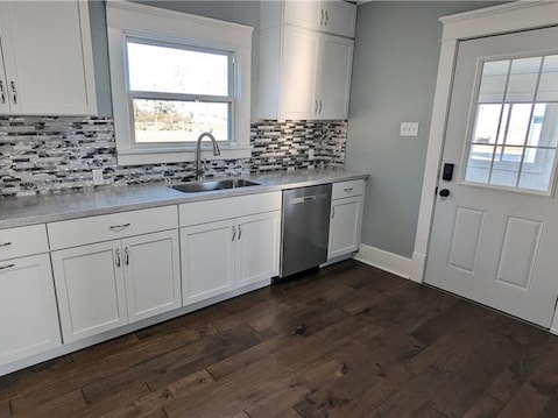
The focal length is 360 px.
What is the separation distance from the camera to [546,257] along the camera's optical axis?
2563mm

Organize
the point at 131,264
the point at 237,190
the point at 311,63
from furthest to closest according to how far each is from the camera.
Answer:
the point at 311,63
the point at 237,190
the point at 131,264

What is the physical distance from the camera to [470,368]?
218 centimetres

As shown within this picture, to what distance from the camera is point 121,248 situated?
81.3 inches

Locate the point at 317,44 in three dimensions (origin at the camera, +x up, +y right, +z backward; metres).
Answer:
(1.41, 0.32, -3.12)

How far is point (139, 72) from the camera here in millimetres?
2506

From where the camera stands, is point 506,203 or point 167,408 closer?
point 167,408

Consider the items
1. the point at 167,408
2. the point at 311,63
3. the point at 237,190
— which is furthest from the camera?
the point at 311,63

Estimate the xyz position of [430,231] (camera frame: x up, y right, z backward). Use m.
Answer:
(-0.19, 1.27, -3.15)

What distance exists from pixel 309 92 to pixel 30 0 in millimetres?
2100

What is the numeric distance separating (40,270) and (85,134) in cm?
99

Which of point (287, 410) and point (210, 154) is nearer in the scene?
point (287, 410)

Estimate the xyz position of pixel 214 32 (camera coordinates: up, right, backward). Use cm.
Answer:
(136, -50, -273)

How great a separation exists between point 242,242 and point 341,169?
152cm

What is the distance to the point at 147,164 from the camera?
2642mm

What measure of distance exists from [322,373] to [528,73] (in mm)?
2328

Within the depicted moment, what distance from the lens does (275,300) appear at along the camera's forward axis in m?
2.82

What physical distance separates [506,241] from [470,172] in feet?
1.83

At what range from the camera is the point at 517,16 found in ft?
8.09

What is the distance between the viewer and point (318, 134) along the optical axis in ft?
12.4

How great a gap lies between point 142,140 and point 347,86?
1.99 meters

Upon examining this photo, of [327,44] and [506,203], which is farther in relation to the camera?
[327,44]

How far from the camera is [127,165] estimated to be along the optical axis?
8.35ft
